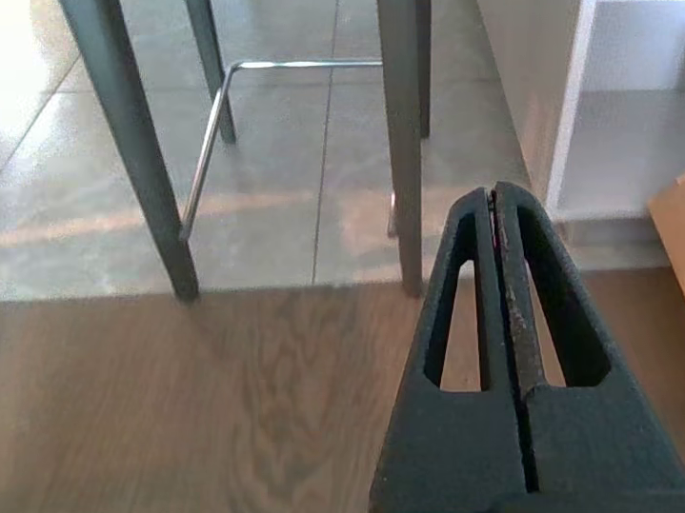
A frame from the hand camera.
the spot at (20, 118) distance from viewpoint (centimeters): 135.7
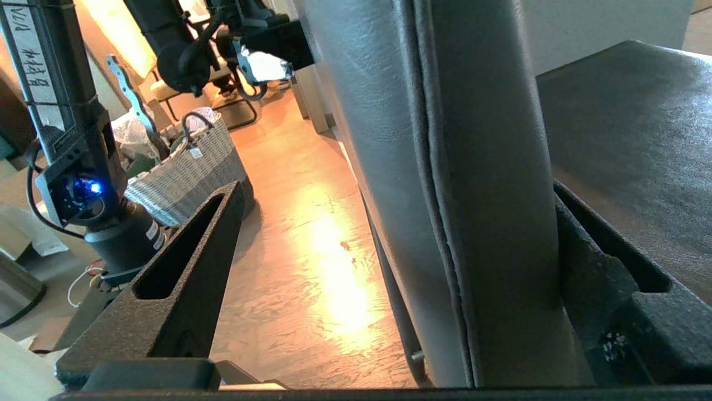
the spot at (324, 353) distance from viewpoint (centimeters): 85.3
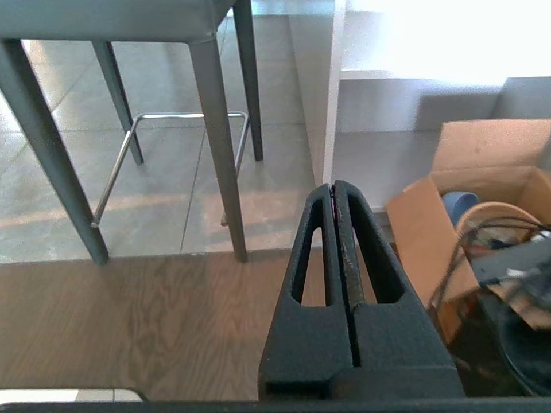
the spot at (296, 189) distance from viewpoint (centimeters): 108.8
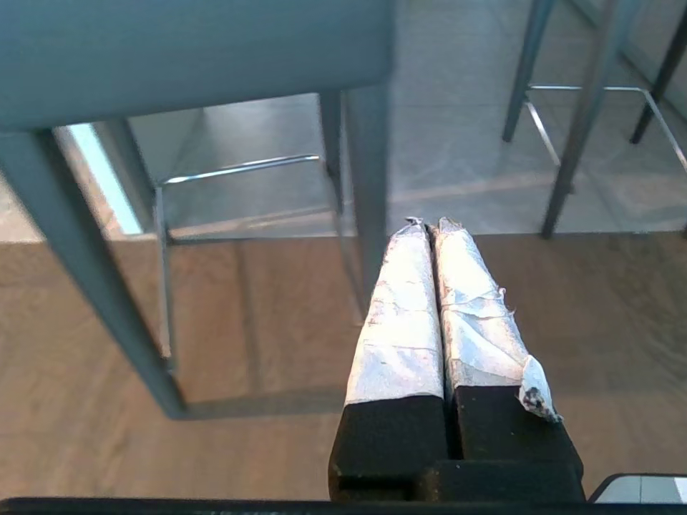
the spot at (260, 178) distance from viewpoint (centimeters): 120.9
